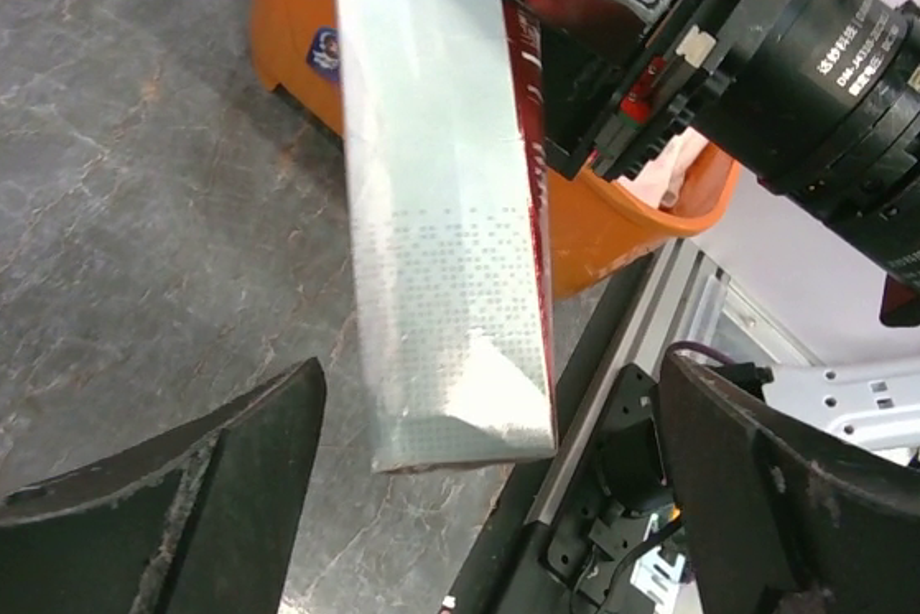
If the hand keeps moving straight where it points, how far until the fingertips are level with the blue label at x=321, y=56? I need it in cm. Still 32.4 cm.
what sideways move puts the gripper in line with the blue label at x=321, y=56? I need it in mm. 118 mm left, roughly.
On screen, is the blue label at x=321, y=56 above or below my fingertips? In the 2D image, the blue label at x=321, y=56 is above the fingertips.
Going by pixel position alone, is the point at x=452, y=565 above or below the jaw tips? In the picture, the point at x=452, y=565 is below the jaw tips.
